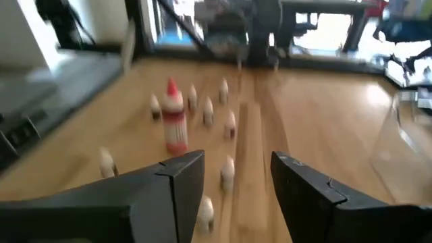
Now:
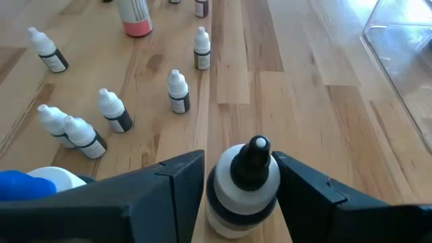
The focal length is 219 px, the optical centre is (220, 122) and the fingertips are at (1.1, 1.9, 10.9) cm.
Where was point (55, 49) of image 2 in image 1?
[112, 164]
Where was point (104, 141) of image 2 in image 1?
out of view
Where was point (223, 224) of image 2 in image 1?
out of view
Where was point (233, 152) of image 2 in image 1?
out of view
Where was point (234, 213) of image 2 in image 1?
out of view
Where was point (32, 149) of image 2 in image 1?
out of view
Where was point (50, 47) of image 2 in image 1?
[110, 164]
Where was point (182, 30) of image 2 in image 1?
[213, 148]
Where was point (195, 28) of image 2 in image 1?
[223, 149]
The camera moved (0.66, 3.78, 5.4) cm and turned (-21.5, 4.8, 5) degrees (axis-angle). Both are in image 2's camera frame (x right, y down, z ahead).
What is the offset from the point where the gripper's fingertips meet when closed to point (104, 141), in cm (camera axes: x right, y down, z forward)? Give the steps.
Match in image 1: out of view, so can't triangulate
Estimated depth ≈ 19.1 cm
Right of the camera = (x - centre x) × depth / focal length = (104 - 220) × 19.1 / 219 = -10.1 cm
Down from the camera = (y - centre y) × depth / focal length = (141 - 122) × 19.1 / 219 = 1.7 cm
Offset = (right, down, depth) - fingertips = (-10.1, 1.7, 19.1) - (1.1, 1.9, 10.9) = (-11.2, -0.2, 8.2) cm
Between the fingers? no
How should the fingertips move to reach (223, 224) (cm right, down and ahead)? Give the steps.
Match in image 1: out of view, so can't triangulate
Estimated depth ≈ 10.6 cm
Right of the camera = (x - centre x) × depth / focal length = (223 - 220) × 10.6 / 219 = 0.1 cm
Down from the camera = (y - centre y) × depth / focal length = (224 - 122) × 10.6 / 219 = 4.9 cm
Offset = (right, down, depth) - fingertips = (0.1, 4.9, 10.6) - (1.1, 1.9, 10.9) = (-1.0, 3.0, -0.3) cm
Between the fingers? no
